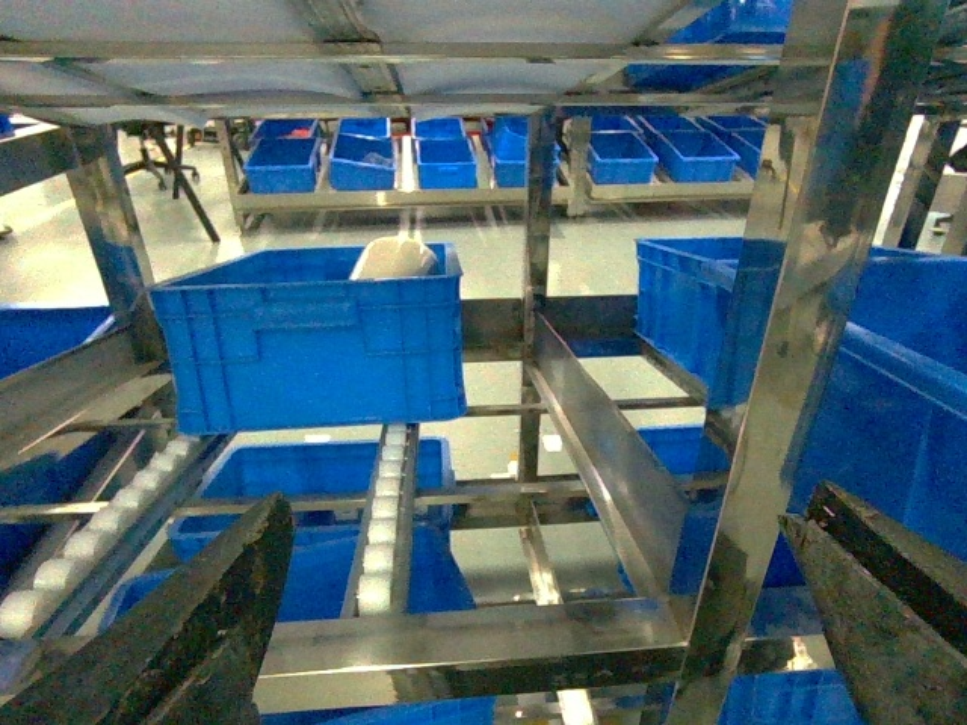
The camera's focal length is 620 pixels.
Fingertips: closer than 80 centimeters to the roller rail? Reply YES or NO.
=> YES
